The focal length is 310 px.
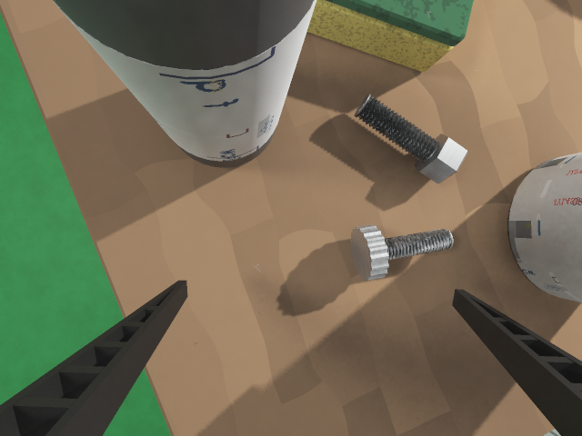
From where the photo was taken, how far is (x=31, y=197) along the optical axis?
2.809 ft

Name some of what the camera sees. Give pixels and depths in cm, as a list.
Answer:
- bolt (375, 248): 12.5 cm

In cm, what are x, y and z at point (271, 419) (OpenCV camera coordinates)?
(-0.9, 9.2, 14.1)

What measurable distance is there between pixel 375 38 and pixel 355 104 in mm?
28

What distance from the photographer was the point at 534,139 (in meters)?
0.16

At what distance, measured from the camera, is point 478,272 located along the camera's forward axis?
0.517ft

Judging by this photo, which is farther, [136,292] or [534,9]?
[534,9]

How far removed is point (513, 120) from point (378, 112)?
0.08m

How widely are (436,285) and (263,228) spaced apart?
0.09 metres

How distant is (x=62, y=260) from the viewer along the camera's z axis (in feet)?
2.83

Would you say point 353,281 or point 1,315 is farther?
point 1,315

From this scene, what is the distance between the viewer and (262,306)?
141 mm

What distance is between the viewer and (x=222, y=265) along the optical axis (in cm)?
13.9

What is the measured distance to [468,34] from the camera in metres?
0.16

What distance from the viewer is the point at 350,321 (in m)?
0.15

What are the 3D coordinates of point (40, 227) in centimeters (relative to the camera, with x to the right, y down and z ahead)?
(-69.7, 2.7, 85.8)
